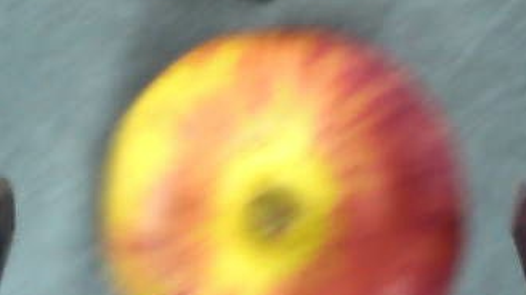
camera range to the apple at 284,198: 5.2 inches
